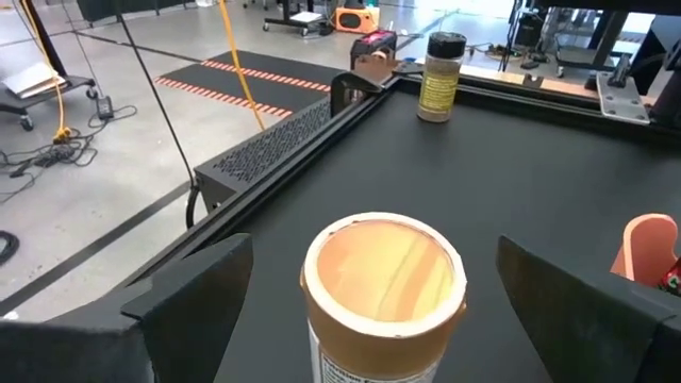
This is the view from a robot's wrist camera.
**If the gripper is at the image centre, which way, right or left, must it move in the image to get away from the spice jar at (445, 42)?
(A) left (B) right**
A

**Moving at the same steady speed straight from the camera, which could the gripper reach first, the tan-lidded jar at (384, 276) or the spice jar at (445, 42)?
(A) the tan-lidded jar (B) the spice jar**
A

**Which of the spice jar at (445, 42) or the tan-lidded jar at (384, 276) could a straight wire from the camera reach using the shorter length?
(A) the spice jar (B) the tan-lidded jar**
B

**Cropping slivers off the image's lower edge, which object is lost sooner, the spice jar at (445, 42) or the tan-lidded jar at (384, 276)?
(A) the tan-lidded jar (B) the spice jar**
A

